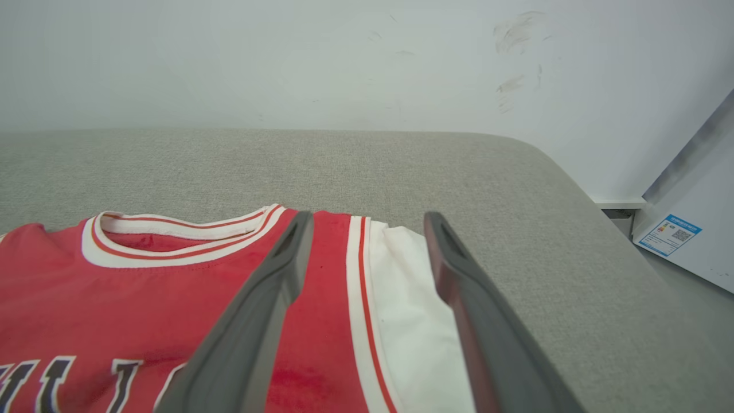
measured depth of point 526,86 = 52.6 cm
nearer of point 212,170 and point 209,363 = point 209,363
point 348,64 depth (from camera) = 48.7 cm
